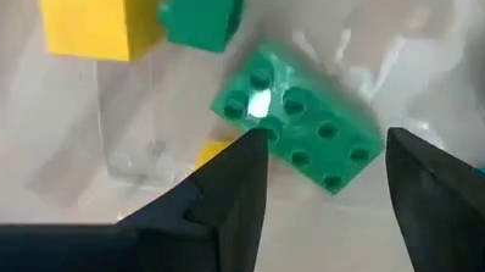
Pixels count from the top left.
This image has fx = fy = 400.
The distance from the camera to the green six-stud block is 14 cm.
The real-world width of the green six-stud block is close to 6 cm.
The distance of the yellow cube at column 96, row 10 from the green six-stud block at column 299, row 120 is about 7 cm.
